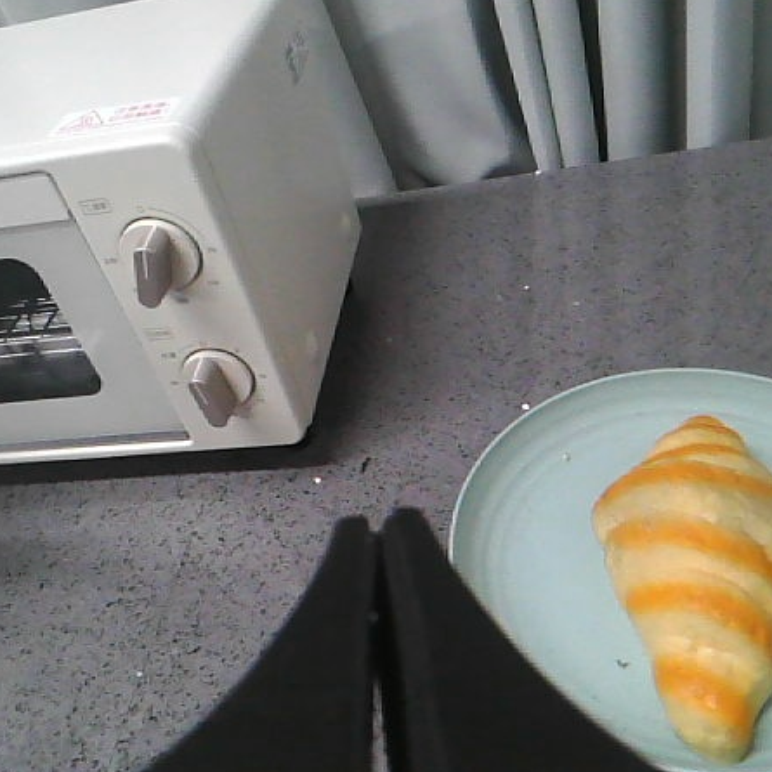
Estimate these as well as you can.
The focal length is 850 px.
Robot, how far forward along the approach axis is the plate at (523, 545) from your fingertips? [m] 0.236 m.
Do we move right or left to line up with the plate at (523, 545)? Right.
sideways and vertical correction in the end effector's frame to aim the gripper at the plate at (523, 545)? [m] Right by 0.067 m, then down by 0.153 m.
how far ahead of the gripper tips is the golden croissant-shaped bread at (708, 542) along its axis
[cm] 17.7 cm.
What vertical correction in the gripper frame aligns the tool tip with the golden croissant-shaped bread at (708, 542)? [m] Down by 0.113 m.
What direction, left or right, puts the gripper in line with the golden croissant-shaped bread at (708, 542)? Right.
